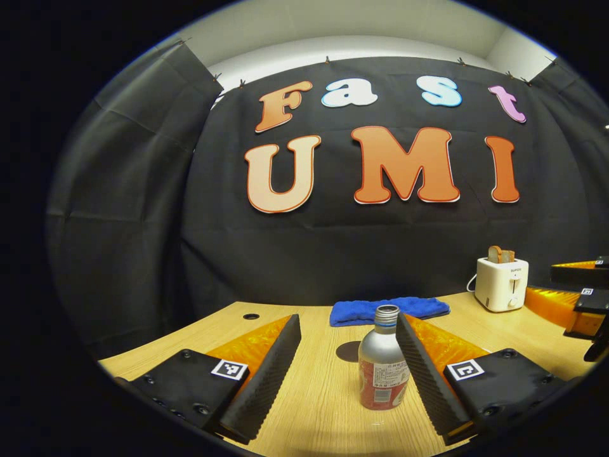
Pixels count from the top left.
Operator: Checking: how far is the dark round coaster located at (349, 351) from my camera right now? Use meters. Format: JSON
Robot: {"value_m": 0.37}
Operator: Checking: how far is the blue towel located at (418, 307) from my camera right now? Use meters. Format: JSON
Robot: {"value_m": 0.49}
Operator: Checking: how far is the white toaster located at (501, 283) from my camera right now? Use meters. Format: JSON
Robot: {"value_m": 0.35}
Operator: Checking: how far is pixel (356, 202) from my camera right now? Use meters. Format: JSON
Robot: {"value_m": 0.65}
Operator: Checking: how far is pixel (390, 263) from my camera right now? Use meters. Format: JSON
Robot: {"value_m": 0.62}
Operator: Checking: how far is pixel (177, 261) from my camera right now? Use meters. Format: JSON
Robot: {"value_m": 0.79}
